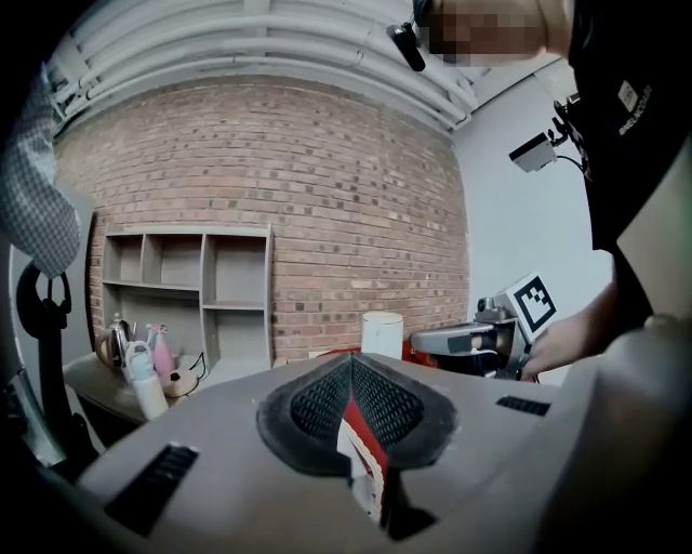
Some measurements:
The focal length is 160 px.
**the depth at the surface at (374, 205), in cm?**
88.6

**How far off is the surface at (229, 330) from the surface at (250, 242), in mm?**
408

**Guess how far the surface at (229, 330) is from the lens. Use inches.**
24.5

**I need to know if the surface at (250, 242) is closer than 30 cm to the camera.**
no

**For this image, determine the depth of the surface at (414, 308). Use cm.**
98.5

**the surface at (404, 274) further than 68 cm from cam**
yes

